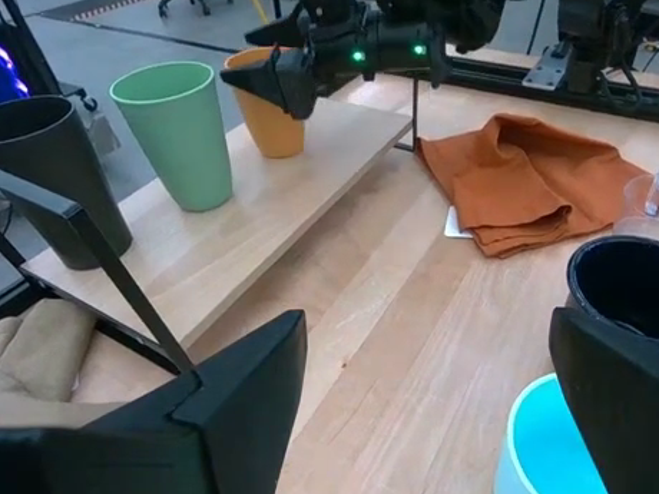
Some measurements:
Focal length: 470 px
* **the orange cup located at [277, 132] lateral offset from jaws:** 13.1 centimeters to the left.
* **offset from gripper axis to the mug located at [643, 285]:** 18.9 centimeters to the right, 9.2 centimeters down.
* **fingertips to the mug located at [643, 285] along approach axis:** 23.4 centimeters.
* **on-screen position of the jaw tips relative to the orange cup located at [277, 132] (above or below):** Below.
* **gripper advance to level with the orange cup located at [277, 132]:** 42.2 centimeters.
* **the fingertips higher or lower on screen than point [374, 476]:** Higher.
